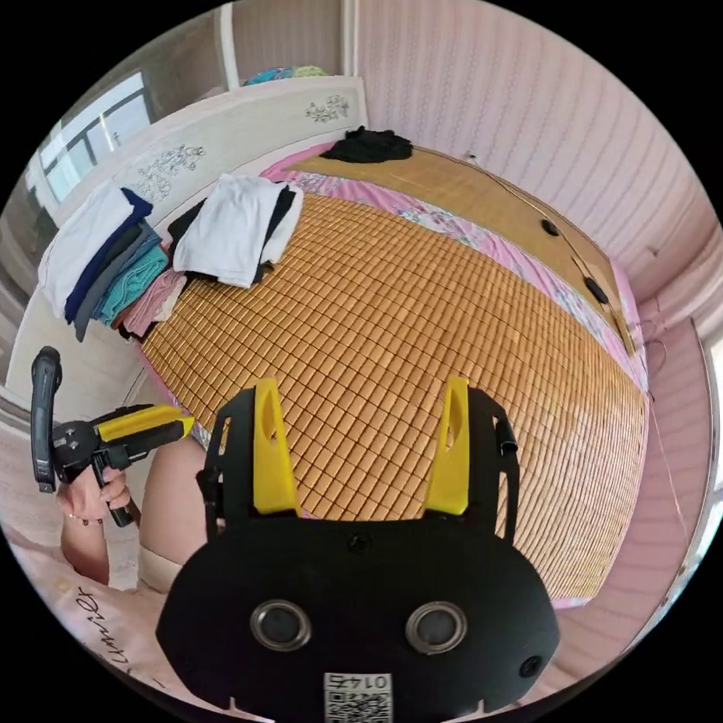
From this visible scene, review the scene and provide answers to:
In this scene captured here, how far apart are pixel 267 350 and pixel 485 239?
2.637 ft

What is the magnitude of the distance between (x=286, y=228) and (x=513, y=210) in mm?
1064

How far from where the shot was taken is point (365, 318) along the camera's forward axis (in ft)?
1.634

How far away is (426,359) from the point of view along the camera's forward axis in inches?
18.28

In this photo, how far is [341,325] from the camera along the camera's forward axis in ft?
1.609

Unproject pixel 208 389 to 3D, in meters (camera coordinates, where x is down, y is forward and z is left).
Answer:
(0.059, 0.424, 0.349)

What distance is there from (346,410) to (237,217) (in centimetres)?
51.8

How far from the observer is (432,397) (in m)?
0.431

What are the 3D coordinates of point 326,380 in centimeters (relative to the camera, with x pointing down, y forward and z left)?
(3.9, 43.8, 7.1)

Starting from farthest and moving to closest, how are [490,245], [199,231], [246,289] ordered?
1. [490,245]
2. [246,289]
3. [199,231]

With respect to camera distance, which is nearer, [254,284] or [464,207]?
[254,284]

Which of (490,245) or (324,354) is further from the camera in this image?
(490,245)

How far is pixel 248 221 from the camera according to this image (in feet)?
1.377

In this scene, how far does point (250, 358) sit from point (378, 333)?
11.56 inches

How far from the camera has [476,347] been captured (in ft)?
1.571

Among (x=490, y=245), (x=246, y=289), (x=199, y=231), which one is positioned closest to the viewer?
(x=199, y=231)

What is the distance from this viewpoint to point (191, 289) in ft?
1.771

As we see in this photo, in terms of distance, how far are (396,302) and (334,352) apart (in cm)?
19.7

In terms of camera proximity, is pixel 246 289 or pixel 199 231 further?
pixel 246 289

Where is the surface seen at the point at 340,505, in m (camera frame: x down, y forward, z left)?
(0.264, 0.347, 0.039)

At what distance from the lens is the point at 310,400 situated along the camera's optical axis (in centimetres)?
42.3

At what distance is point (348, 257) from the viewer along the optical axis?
1.889 feet

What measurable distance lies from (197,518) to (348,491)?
0.335 meters
